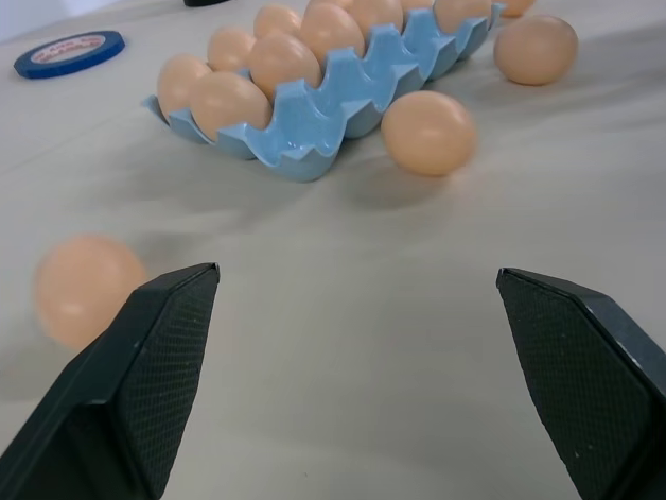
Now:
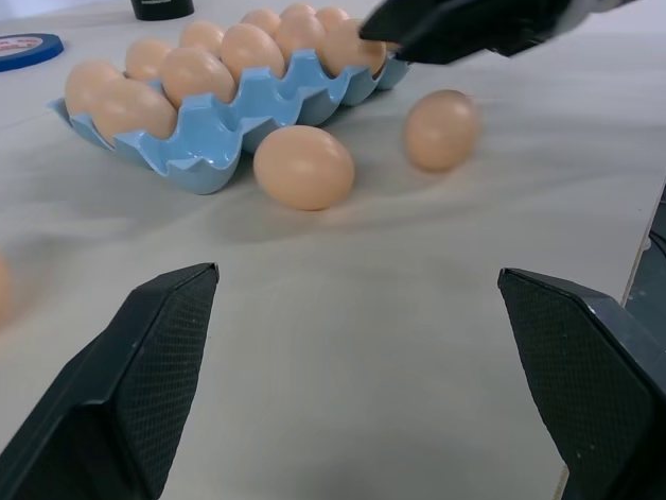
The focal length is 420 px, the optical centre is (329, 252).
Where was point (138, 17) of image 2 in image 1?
[186, 4]
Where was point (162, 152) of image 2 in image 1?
[264, 143]
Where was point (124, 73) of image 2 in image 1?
[208, 65]
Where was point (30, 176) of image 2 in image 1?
[127, 175]
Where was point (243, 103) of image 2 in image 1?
[332, 87]
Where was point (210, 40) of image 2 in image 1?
[287, 24]
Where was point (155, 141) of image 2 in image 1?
[256, 133]
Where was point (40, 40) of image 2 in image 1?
[103, 38]
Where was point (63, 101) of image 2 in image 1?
[155, 98]
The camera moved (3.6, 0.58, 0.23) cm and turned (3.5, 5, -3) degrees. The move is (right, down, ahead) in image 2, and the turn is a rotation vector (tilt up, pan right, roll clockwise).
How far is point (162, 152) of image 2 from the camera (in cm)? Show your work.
Match in image 1: (264, 143)
Lens distortion: small
With the camera's turn undone = (264, 143) rotated by (-3.5, -5, 3) degrees = (232, 164)
Disparity in x = 232 - 162 = 70 px
Pixels from centre = 232 - 329 = -97 px
Depth = (focal length * move right - pixels from centre * move ahead) / disparity = (420 * 3.6 - (-97) * 0.23) / 70 = (1512 - (-22.31)) / 70 = 1534.31 / 70 = 21.9 cm
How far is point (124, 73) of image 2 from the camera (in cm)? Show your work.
Match in image 1: (208, 65)
Lens distortion: small
With the camera's turn undone = (208, 65) rotated by (-3.5, -5, 3) degrees = (180, 83)
Disparity in x = 180 - 124 = 56 px
Pixels from centre = 180 - 329 = -149 px
Depth = (focal length * move right - pixels from centre * move ahead) / disparity = (420 * 3.6 - (-149) * 0.23) / 56 = (1512 - (-34.27)) / 56 = 1546.27 / 56 = 27.6 cm
